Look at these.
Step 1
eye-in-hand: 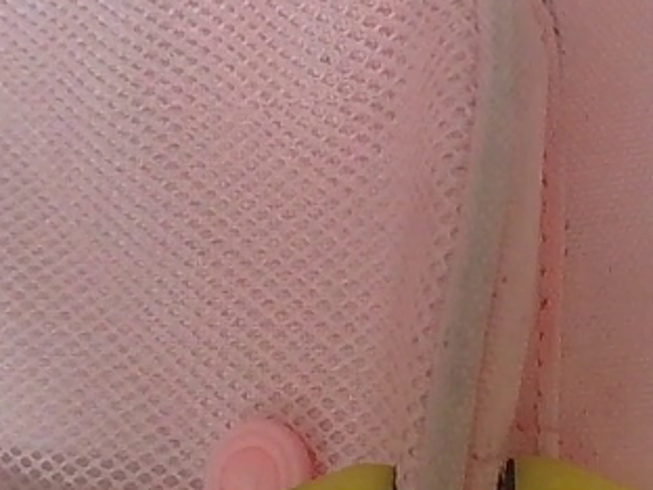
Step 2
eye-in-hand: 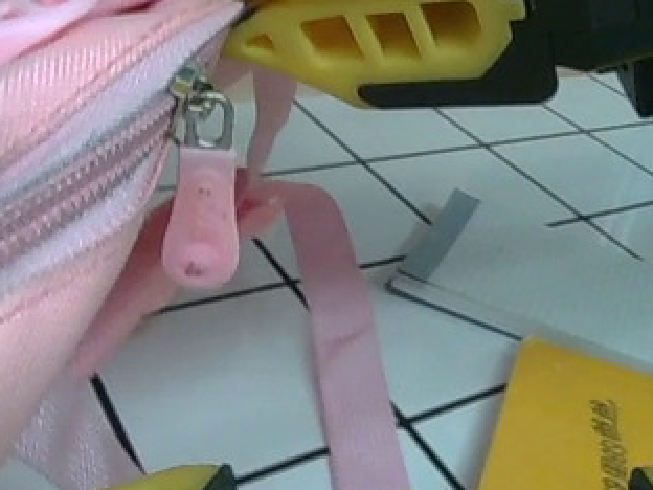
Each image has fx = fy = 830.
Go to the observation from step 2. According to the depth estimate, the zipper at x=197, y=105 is 146 millimeters from the camera.
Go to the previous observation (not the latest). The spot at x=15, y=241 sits 124 millimeters from the camera.
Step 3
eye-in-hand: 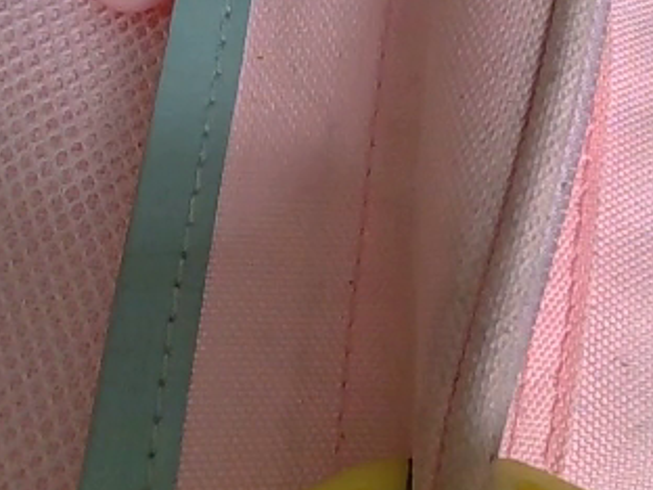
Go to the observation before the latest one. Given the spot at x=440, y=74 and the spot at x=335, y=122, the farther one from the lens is the spot at x=335, y=122.
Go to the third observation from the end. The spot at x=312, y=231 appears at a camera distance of 106 millimeters.
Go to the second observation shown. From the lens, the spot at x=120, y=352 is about 343 millimeters away.
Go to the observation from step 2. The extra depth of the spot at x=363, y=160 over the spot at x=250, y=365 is 172 millimeters.
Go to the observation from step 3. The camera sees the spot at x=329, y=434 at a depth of 104 millimeters.
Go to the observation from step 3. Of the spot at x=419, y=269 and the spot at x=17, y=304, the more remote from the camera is the spot at x=17, y=304.
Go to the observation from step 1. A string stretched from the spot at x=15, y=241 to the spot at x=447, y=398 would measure 70 millimeters.
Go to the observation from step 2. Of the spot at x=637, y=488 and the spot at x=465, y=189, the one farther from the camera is the spot at x=465, y=189.
